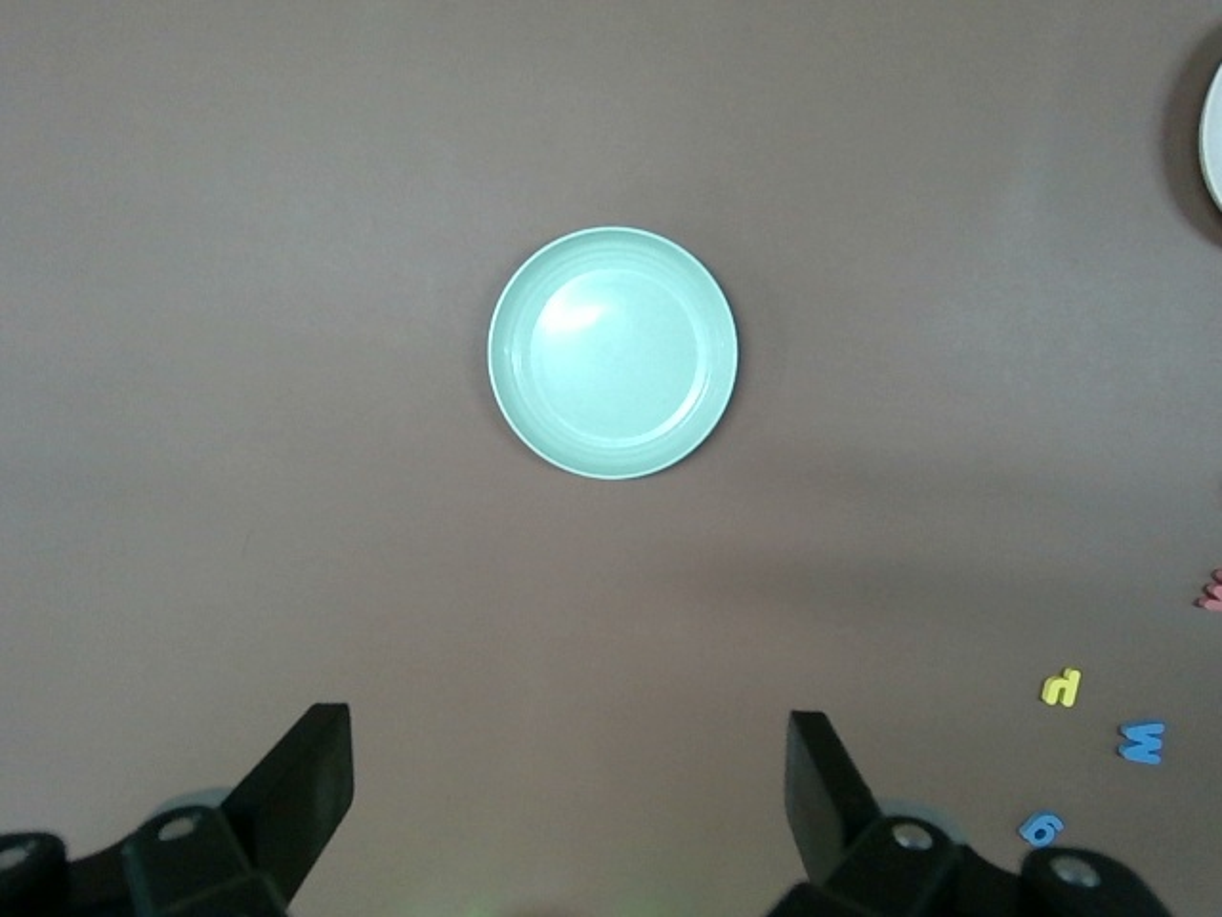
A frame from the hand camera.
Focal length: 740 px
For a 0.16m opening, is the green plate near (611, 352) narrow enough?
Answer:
no
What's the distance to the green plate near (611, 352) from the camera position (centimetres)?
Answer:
60.9cm
